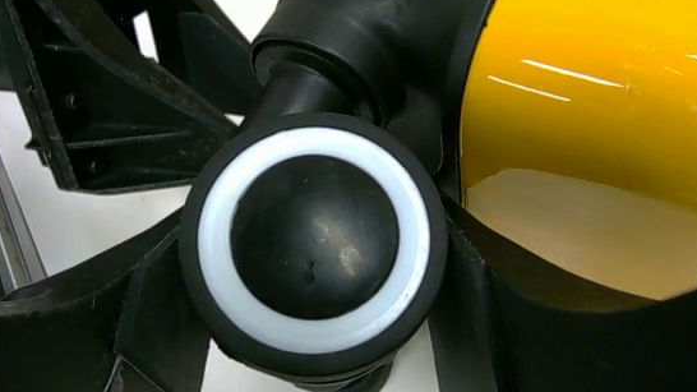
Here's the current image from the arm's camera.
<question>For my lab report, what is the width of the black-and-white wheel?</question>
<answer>0.051 m</answer>
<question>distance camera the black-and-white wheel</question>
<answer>0.096 m</answer>
